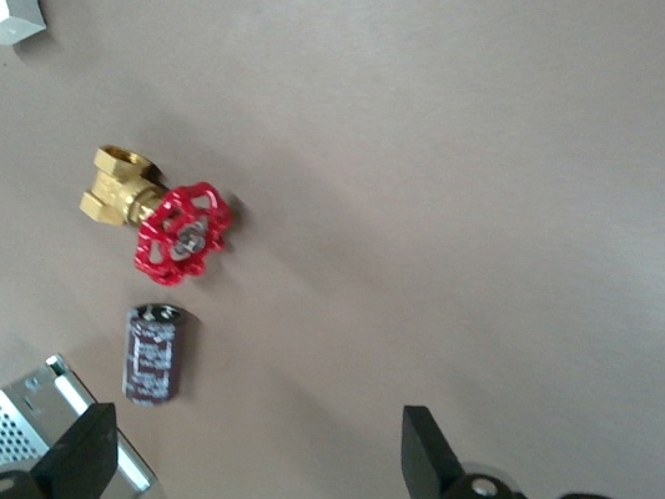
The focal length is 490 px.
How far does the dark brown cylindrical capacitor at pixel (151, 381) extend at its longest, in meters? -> 0.052
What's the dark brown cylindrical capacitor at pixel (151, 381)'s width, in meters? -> 0.027
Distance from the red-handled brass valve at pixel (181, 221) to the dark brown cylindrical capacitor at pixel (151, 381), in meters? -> 0.091
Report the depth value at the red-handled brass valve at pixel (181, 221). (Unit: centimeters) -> 20.8
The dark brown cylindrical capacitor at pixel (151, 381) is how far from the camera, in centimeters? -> 24.6
